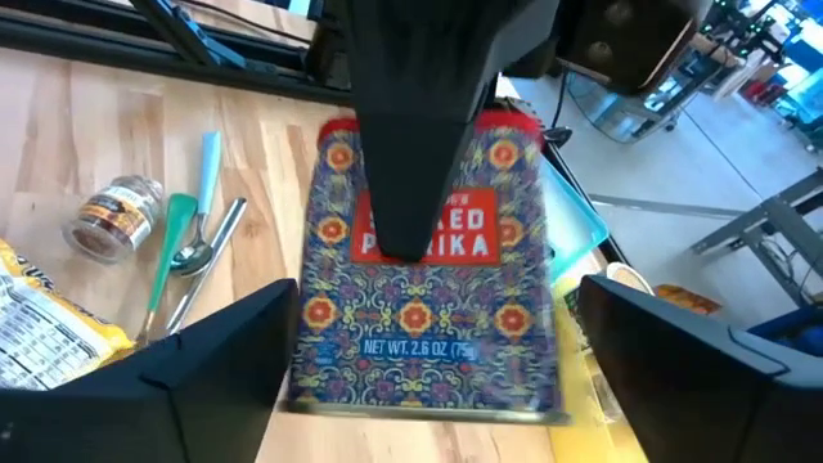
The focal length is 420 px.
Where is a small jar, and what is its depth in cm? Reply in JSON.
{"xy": [112, 225], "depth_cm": 26.7}
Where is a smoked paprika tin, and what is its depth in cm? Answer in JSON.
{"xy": [427, 333], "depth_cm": 9.6}
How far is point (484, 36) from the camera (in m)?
0.101
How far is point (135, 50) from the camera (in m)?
0.390
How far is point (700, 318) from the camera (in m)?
0.083
